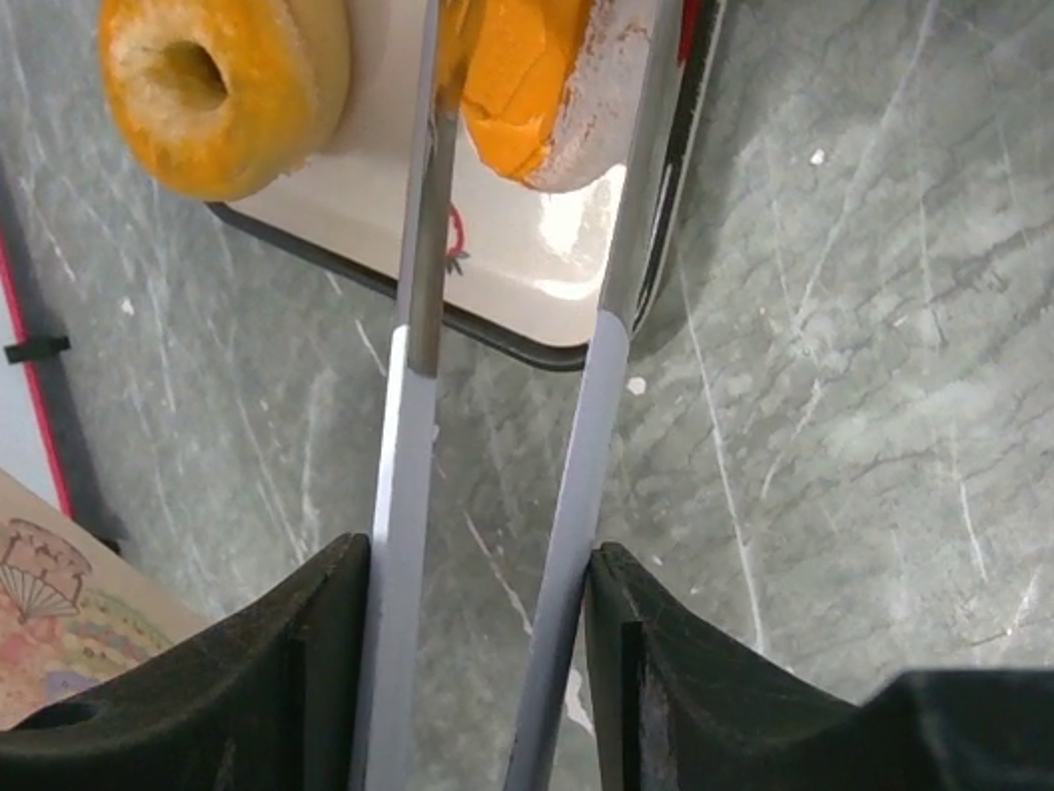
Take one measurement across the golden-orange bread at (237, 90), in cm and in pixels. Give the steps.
Actual span ≈ 9.0 cm
Edge pixels: (104, 90), (348, 90)
Apparent span = 348 - 104 = 244 px
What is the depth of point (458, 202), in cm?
33.1
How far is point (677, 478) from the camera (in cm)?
31.2
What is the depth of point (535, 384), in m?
0.341
